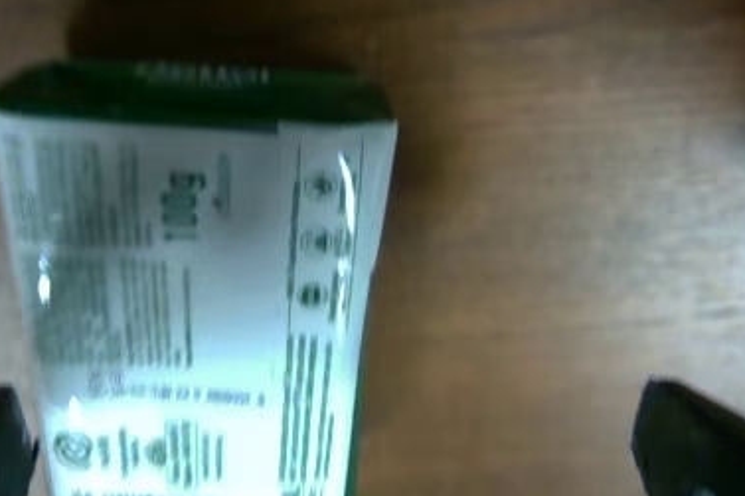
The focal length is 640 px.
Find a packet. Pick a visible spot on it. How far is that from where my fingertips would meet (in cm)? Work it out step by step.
Where the fingertips would meet: at (335, 418), depth ≈ 9.5 cm
Packet: at (190, 327), depth ≈ 9.7 cm
Forward = object depth − fingertip depth = 9.7 − 9.5 = 0.2 cm
Right of the fingertips ≈ -2.2 cm
Down from the fingertips ≈ -1.3 cm
Distance = √(forward² + right² + down²) = √(0.2² + (-2.2)² + (-1.3)²) = 2.6 cm
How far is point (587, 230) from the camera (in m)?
0.125
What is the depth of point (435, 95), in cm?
11.3
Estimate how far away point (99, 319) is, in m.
0.096
